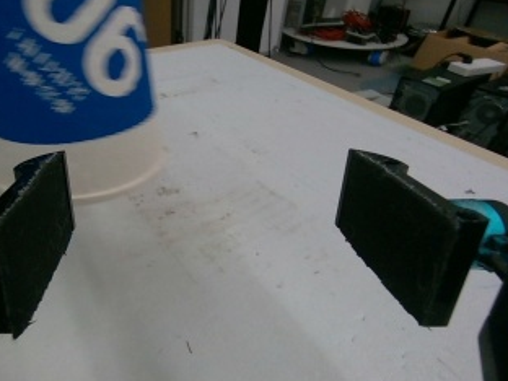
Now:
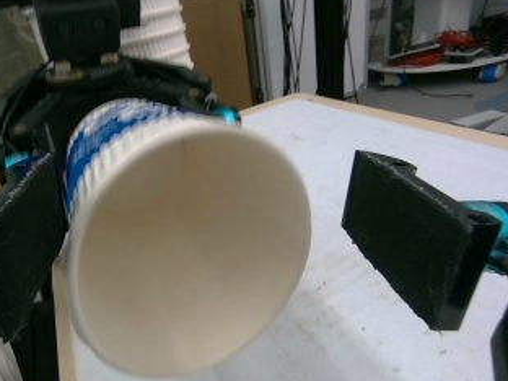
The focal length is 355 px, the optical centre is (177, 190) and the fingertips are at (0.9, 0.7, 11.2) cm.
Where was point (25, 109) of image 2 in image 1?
out of view
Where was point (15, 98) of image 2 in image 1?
out of view
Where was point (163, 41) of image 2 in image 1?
out of view
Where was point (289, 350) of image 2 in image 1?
[191, 271]
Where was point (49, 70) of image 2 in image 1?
out of view
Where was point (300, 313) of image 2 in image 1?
[204, 239]
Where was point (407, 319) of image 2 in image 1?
[293, 247]
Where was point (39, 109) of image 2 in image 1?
out of view
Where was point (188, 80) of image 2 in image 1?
out of view
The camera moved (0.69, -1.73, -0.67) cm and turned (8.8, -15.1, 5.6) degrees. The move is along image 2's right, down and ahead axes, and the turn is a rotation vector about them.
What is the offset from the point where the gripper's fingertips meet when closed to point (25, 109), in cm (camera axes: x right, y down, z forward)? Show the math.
Same point in image 1: out of view, so can't triangulate
Depth ≈ 18.4 cm
Right of the camera = (x − centre x) × depth / focal length = (25 − 177) × 18.4 / 355 = -7.9 cm
Down from the camera = (y − centre y) × depth / focal length = (109 − 190) × 18.4 / 355 = -4.2 cm
Offset = (right, down, depth) − fingertips = (-7.9, -4.2, 18.4) − (0.9, 0.7, 11.2) = (-8.8, -4.9, 7.2) cm
Between the fingers? no
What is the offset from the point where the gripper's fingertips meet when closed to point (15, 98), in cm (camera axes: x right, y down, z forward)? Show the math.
Same point in image 1: out of view, so can't triangulate
Depth ≈ 18.2 cm
Right of the camera = (x − centre x) × depth / focal length = (15 − 177) × 18.2 / 355 = -8.3 cm
Down from the camera = (y − centre y) × depth / focal length = (98 − 190) × 18.2 / 355 = -4.7 cm
Offset = (right, down, depth) − fingertips = (-8.3, -4.7, 18.2) − (0.9, 0.7, 11.2) = (-9.2, -5.4, 7.0) cm
Between the fingers? no
